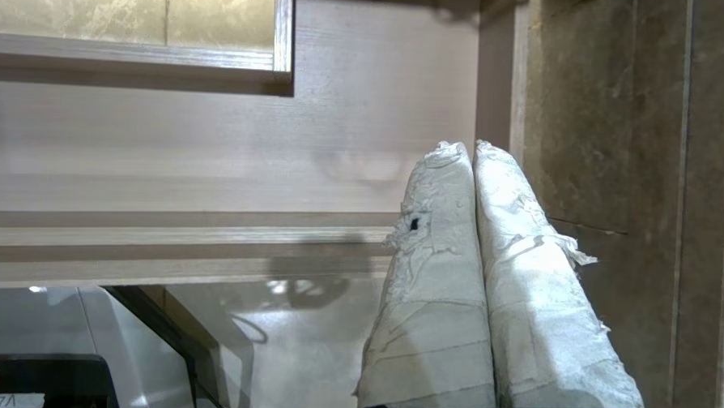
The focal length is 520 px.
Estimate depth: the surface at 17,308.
53.9 cm.

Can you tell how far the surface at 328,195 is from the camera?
57.9 cm.

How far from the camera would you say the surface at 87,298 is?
54.9 cm.

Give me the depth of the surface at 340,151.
57.3 cm.

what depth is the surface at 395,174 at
58.7 cm.

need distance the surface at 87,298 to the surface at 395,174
33.2 cm.

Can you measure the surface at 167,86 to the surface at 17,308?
25.4 cm.

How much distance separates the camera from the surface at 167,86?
54.2 cm.

